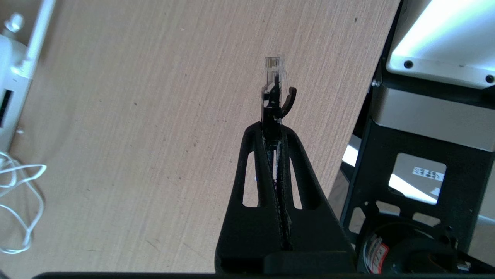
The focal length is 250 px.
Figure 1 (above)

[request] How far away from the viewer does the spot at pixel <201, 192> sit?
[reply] 30.0 centimetres.
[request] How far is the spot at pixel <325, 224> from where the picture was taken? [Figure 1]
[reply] 7.7 centimetres.
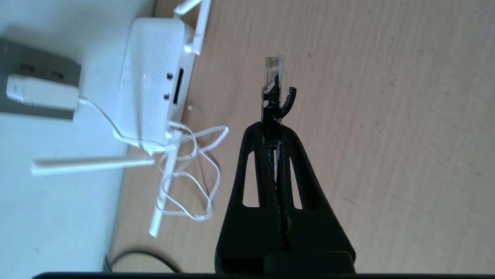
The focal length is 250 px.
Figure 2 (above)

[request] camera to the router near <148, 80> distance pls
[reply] 38.9 centimetres.
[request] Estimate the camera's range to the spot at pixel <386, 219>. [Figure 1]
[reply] 29.6 centimetres.
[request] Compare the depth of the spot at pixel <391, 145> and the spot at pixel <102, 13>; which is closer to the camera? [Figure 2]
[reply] The spot at pixel <391, 145>.
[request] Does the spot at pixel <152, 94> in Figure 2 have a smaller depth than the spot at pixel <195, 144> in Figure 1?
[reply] No.
